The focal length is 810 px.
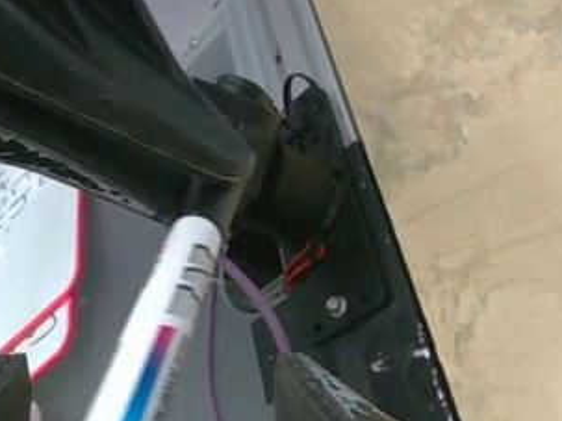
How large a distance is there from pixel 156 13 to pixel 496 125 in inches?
15.59

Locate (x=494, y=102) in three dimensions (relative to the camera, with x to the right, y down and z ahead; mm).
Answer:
(126, -65, 514)

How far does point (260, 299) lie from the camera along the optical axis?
576 mm

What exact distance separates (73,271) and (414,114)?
38.8 cm

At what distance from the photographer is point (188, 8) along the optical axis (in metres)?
0.787

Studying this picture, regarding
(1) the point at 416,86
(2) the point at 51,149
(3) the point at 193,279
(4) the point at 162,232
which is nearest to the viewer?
(3) the point at 193,279

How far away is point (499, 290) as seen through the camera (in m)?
0.467

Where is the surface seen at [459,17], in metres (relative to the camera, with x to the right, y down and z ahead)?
(0.115, -0.127, 0.559)

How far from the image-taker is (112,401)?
4.17 inches

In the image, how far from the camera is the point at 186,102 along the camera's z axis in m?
0.174

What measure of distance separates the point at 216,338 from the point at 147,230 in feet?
0.526

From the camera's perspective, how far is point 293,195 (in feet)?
1.762

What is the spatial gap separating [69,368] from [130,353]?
26.80 inches

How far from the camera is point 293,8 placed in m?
0.693

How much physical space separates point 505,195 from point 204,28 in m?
0.404

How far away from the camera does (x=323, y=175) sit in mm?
556

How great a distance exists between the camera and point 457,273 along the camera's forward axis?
49.1 cm

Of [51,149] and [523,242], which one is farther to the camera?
[523,242]

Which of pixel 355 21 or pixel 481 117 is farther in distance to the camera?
pixel 355 21

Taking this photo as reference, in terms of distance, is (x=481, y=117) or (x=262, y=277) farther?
(x=262, y=277)

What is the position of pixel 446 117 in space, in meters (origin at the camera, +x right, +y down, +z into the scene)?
(0.103, -0.059, 0.538)

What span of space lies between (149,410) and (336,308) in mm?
434

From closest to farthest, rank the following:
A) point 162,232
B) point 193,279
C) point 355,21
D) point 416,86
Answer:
point 193,279 < point 416,86 < point 355,21 < point 162,232
